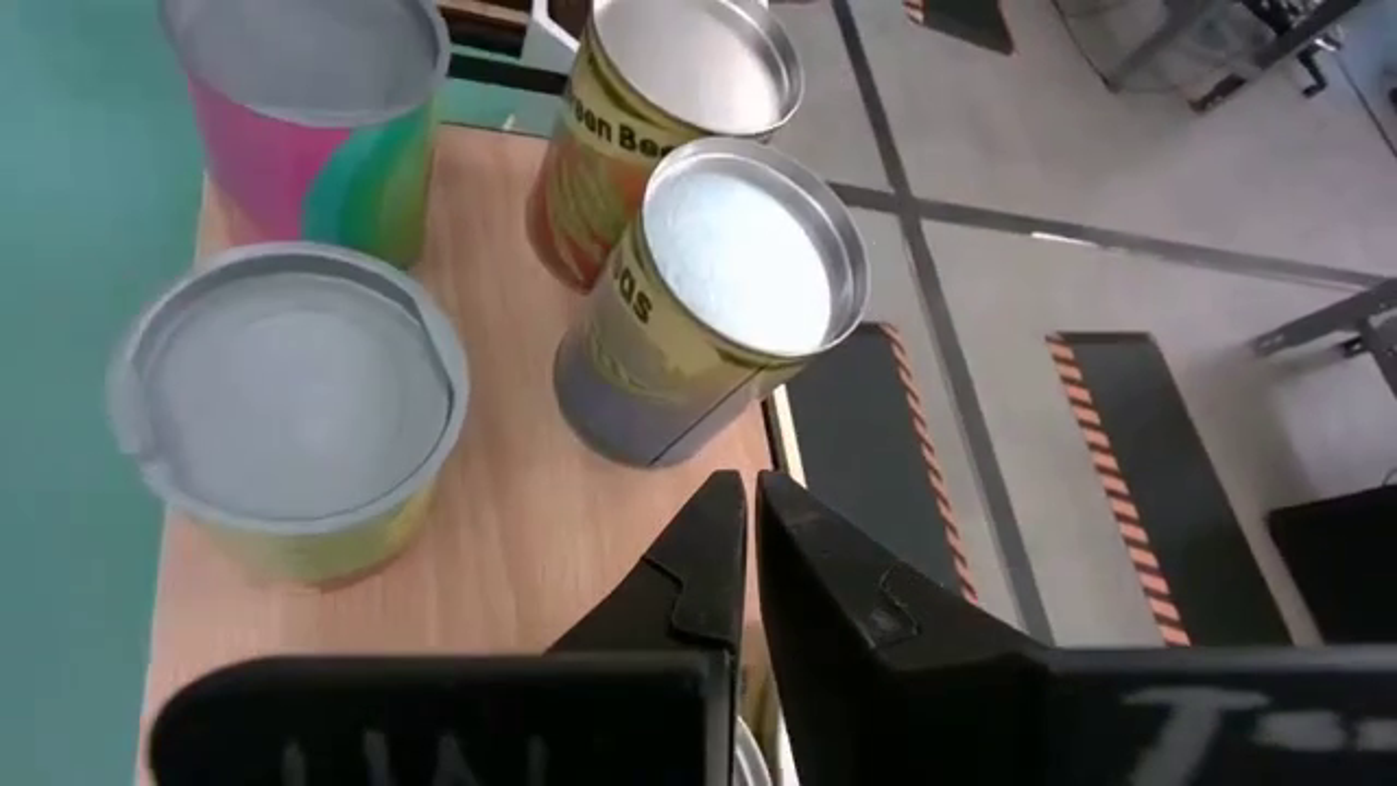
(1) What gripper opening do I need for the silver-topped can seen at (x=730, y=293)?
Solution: 6.0cm
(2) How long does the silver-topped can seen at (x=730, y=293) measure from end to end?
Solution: 11.0cm
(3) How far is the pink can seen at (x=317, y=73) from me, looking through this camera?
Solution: 17.8cm
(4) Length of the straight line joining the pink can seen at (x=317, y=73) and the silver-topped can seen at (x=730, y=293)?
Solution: 11.8cm
